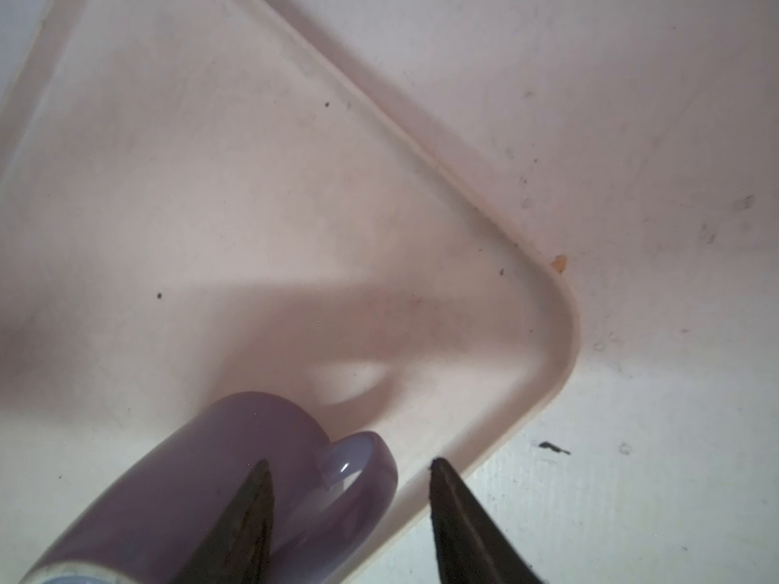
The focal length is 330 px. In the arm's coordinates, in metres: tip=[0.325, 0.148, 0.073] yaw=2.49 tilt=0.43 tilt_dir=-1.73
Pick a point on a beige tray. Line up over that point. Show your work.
Beige tray: at (213, 236)
Where the gripper would land: (368, 396)
Offset right in the picture ~ -0.073 m
Offset up in the picture ~ 0.069 m
Picture right, in the arm's axes = (cos(yaw), sin(yaw)) = (cos(2.49), sin(2.49)) = (-0.795, 0.606)
Picture up, in the arm's axes = (-sin(yaw), cos(yaw)) = (-0.606, -0.795)
Move = offset right * picture right + offset up * picture up = -0.073 * (-0.795, 0.606) + 0.069 * (-0.606, -0.795) = (0.016, -0.099) m
Goal = tip + move = (0.325, 0.148) + (0.016, -0.099) = (0.341, 0.049) m
Distance to move = sqrt(0.016**2 + (-0.099)**2) = 0.100 m
Lined up already (within 0.02 m)? 0.100 >= 0.02, so no
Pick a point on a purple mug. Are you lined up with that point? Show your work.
Purple mug: at (135, 536)
Where the gripper would land: (368, 396)
Offset right in the picture ~ -0.051 m
Offset up in the picture ~ -0.009 m
Picture right, in the arm's axes = (cos(yaw), sin(yaw)) = (cos(2.49), sin(2.49)) = (-0.795, 0.606)
Picture up, in the arm's axes = (-sin(yaw), cos(yaw)) = (-0.606, -0.795)
Move = offset right * picture right + offset up * picture up = -0.051 * (-0.795, 0.606) + (-0.009) * (-0.606, -0.795) = (0.046, -0.024) m
Goal = tip + move = (0.325, 0.148) + (0.046, -0.024) = (0.371, 0.124) m
Distance to move = sqrt(0.046**2 + (-0.024)**2) = 0.052 m
Lined up (within 0.02 m)? 0.052 >= 0.02, so no
